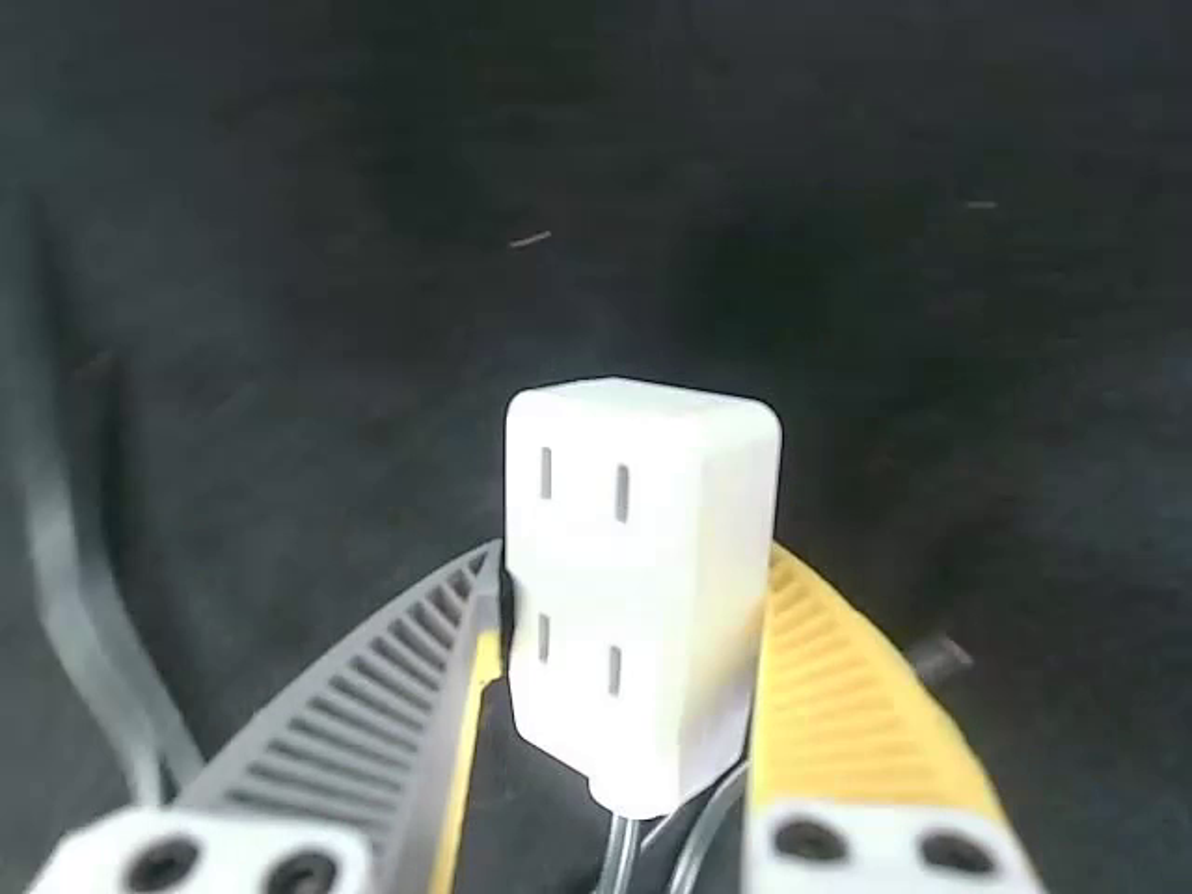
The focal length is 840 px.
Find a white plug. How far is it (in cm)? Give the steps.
Pixel: (639, 483)
Edge pixels: (643, 384), (643, 818)
Span in pixels = 818 − 384 = 434 px
Actual span ≈ 6.1 cm
Depth = focal length × actual span / span in pixels = 840 × 6.1 / 434 = 11.8 cm
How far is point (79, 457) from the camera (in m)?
0.18
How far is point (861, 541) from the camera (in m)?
0.15
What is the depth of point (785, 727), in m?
0.10
